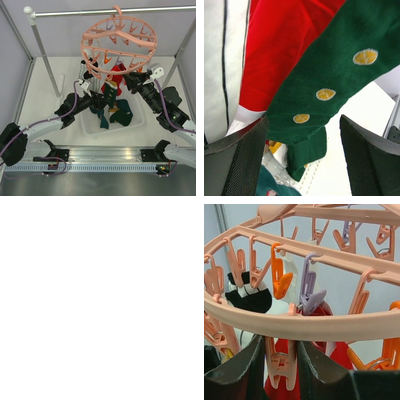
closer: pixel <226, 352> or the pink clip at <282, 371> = pink clip at <282, 371>
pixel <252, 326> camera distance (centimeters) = 12.7
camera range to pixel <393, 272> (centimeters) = 15.3
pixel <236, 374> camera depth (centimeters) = 7.1
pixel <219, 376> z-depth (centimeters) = 6.8
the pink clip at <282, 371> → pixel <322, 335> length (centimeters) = 5.1
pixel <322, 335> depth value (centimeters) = 11.8
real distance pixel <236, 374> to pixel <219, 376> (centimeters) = 0.6
